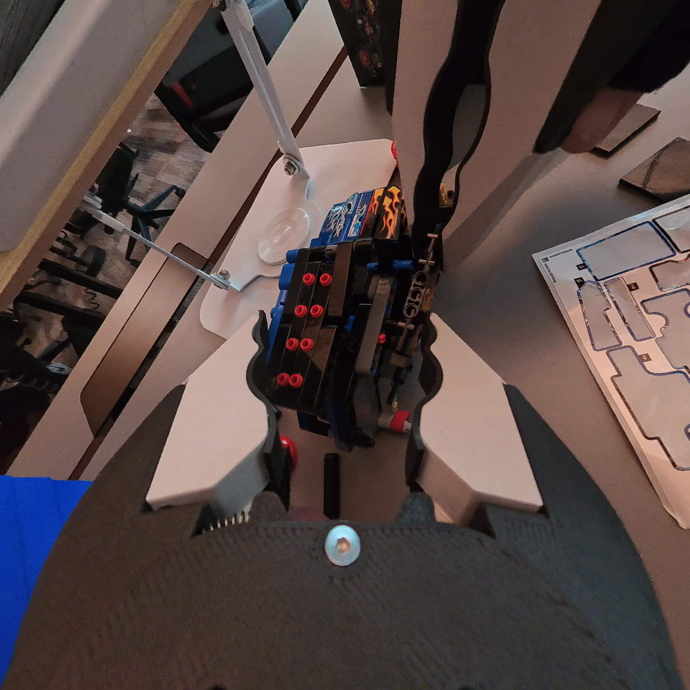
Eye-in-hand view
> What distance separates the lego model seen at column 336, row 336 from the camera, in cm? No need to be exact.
12cm
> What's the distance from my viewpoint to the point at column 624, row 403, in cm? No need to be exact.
14cm
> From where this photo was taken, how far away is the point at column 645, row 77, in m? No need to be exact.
0.08m
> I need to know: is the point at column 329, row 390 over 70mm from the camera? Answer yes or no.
Yes
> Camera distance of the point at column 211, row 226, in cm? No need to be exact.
37cm
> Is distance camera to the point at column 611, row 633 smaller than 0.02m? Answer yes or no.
No
